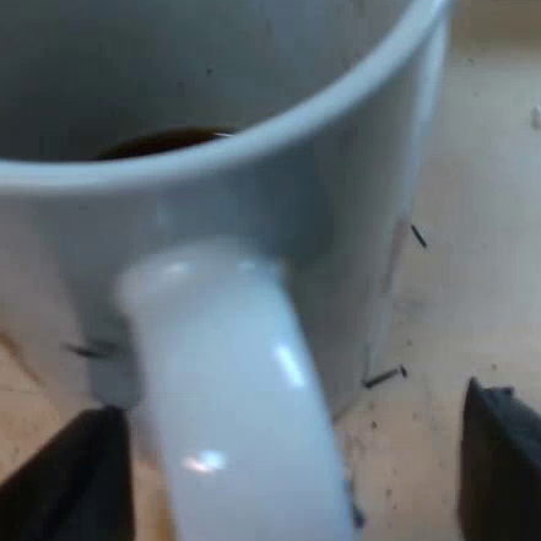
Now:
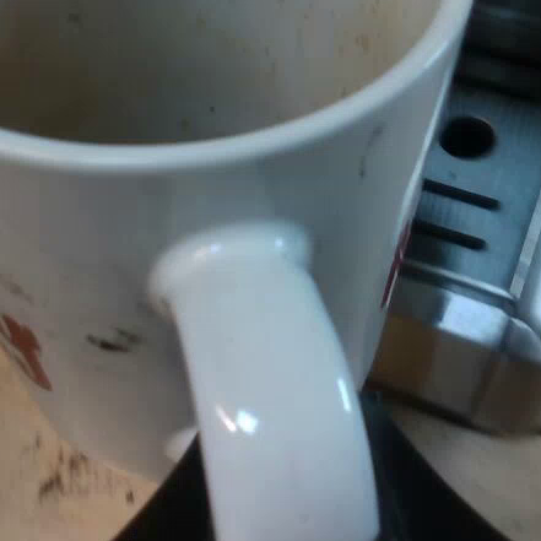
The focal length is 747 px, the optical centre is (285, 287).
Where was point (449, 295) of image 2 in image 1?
out of view
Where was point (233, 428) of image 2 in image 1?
moved
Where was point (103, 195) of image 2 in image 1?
moved
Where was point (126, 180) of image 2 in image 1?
moved
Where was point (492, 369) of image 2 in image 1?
out of view
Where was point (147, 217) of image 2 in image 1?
moved
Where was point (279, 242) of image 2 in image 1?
moved
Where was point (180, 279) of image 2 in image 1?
moved
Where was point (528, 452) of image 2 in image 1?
out of view
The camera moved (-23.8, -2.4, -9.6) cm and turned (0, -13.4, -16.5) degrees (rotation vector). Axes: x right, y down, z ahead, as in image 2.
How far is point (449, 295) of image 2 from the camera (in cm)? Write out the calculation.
Same point in image 1: out of view, so can't triangulate
Estimated depth: about 23.3 cm
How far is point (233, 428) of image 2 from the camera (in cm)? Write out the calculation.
Same point in image 1: it moved, so can't triangulate
Estimated depth: about 7.4 cm
